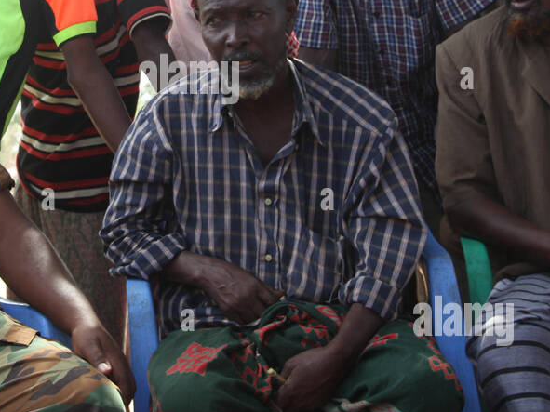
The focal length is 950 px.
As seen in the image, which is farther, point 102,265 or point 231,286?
point 102,265

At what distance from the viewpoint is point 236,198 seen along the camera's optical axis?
3.08 m

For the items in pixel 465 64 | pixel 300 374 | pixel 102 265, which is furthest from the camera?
pixel 102 265

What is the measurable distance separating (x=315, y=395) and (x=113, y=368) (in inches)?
23.2

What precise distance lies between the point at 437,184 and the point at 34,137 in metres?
1.76

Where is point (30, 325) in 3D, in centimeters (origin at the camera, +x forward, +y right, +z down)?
(312, -80, 39)

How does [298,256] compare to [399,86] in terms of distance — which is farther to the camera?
[399,86]

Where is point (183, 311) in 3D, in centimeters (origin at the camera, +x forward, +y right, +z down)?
(304, -29, 33)

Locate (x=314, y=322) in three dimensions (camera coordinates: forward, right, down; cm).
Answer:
(296, 12, 35)

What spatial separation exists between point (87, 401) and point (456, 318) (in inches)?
45.6

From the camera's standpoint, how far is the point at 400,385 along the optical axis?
2.73 m

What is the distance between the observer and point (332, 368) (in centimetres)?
281

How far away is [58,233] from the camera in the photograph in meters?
4.21

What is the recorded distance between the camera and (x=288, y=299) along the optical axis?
3.01 metres

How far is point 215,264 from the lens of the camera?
2995 millimetres

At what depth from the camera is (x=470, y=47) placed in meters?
3.43

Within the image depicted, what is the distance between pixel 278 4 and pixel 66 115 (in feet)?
4.50

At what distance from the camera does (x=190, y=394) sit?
105 inches

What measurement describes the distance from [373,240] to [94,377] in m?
0.94

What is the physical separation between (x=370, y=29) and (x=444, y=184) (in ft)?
2.67

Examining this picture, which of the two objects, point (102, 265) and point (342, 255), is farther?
point (102, 265)

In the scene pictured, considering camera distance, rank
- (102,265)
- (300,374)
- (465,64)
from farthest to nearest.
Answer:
1. (102,265)
2. (465,64)
3. (300,374)

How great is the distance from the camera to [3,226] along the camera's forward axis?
308 cm
